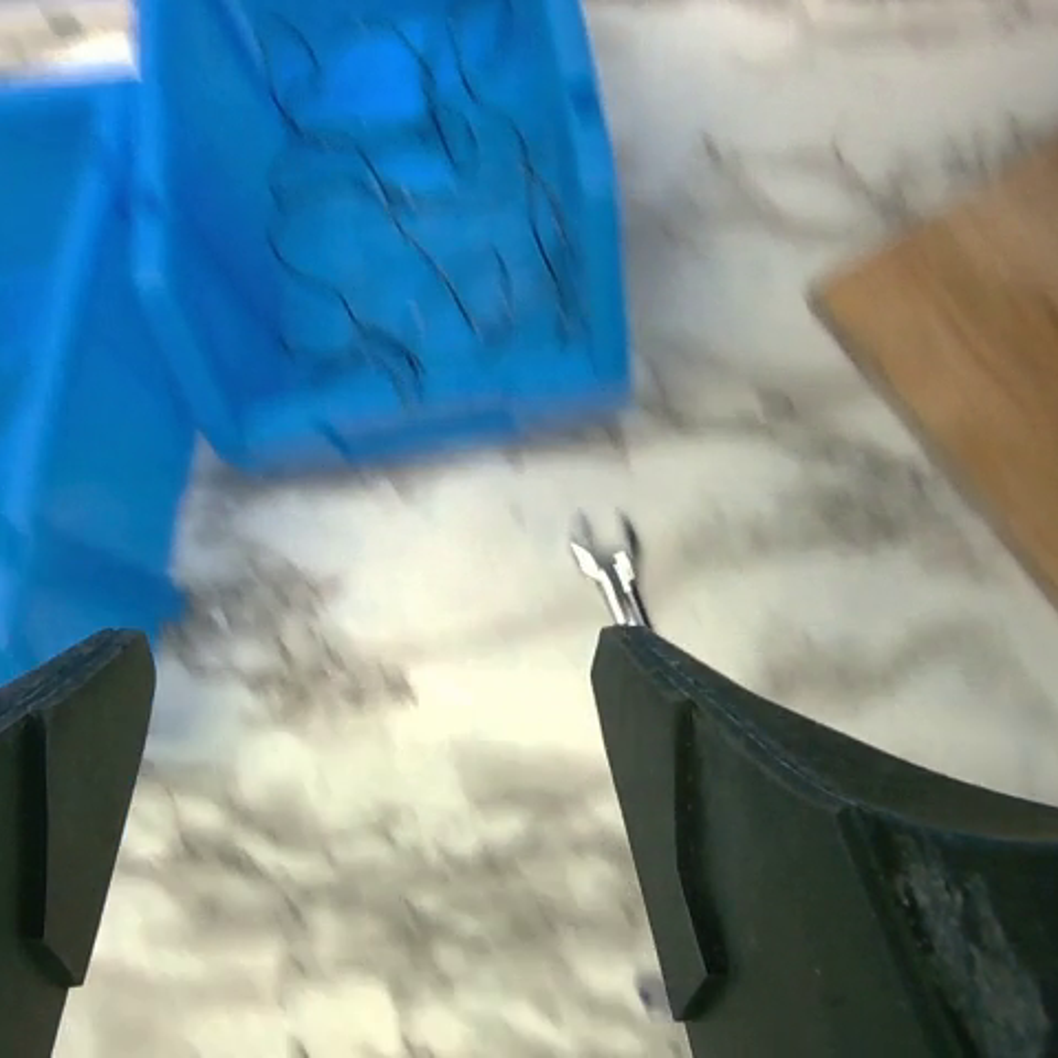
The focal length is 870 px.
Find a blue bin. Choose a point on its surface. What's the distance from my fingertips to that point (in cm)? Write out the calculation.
Where the fingertips would meet: pixel (371, 648), depth ≈ 14.9 cm
Blue bin: pixel (380, 232), depth ≈ 38.2 cm
Forward = object depth − fingertip depth = 38.2 − 14.9 = 23.3 cm
Right of the fingertips ≈ -0.6 cm
Down from the fingertips ≈ -15.3 cm
Total distance = √(forward² + right² + down²) = √(23.3² + (-0.6)² + (-15.3)²) = 27.9 cm
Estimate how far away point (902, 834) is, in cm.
6.0
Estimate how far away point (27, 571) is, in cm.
26.0
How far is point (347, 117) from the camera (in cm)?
40.3
